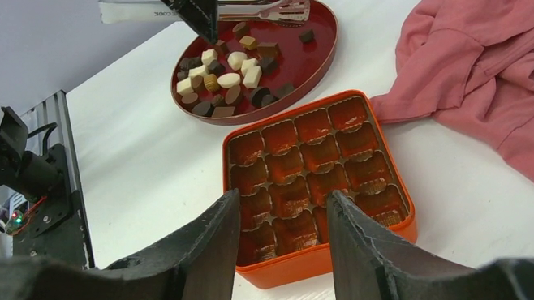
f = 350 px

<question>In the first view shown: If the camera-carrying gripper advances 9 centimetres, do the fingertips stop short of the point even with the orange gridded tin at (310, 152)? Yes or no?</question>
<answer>Yes</answer>
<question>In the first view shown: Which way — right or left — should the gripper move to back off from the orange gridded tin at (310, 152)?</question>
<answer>Left</answer>
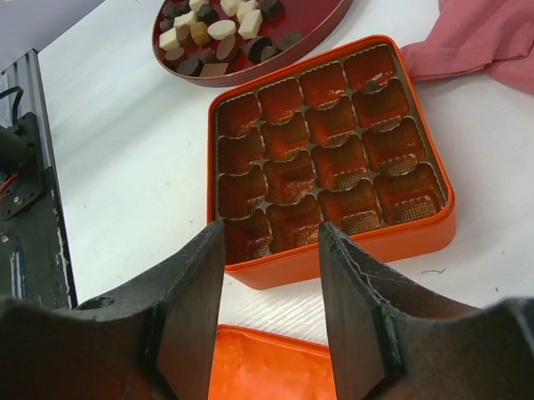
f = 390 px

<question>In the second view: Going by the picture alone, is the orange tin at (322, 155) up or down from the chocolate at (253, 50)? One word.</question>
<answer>Down</answer>
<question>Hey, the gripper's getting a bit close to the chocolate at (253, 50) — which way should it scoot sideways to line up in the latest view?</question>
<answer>Left</answer>
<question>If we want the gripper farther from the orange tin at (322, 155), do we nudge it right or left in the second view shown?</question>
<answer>Left</answer>
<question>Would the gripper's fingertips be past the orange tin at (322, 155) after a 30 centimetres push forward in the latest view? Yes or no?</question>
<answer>Yes</answer>
